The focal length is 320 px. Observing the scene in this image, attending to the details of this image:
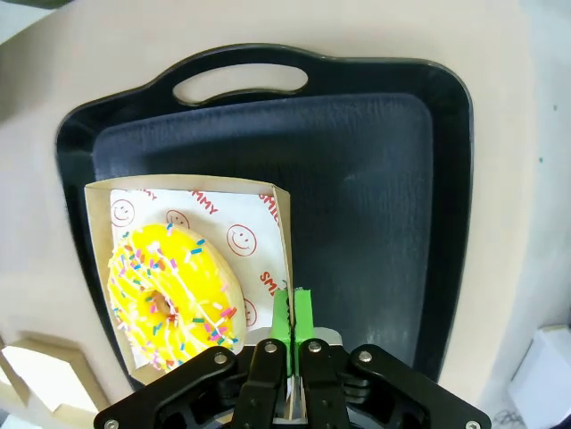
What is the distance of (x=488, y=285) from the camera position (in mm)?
237

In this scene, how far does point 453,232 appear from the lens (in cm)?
20.1

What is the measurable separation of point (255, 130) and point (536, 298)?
166.9 cm

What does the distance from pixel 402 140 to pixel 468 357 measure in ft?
0.724

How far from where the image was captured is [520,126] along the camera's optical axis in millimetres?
193

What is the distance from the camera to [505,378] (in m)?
1.419

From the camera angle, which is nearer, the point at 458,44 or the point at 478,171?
the point at 458,44

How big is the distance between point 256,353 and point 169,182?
0.338 feet

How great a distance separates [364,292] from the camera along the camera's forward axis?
23.7 cm

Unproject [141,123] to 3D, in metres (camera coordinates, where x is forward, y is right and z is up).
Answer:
(0.205, -0.105, 0.069)

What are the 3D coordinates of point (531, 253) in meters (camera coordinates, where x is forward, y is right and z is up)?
(1.160, 1.078, -0.141)

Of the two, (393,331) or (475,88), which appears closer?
(475,88)

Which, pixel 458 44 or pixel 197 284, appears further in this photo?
pixel 458 44

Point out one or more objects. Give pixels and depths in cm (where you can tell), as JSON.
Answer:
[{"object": "yellow donut", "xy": [174, 296], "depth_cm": 15.3}, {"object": "cardboard box", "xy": [278, 234]}]

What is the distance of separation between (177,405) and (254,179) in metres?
0.158

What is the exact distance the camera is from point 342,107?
0.645 ft

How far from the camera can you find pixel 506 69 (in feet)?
0.591

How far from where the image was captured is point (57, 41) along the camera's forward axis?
0.183m
